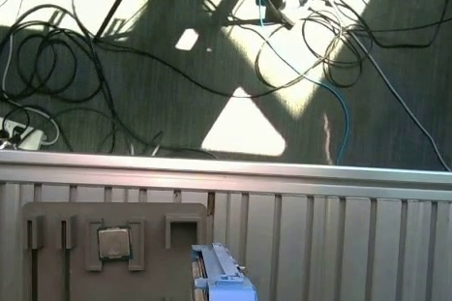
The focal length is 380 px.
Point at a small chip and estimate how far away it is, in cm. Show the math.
Position in the image: (114, 239)
Edge pixels: (113, 228), (115, 259)
Size in pixels = √((115 − 113)² + (259 − 228)²) = 31 px
Real size ≈ 3.6 cm
Distance = focal length × real size / size in pixels = 380 × 3.6 / 31 = 44.1 cm
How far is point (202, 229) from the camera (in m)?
0.437
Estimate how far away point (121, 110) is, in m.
1.243
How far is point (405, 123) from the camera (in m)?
1.310
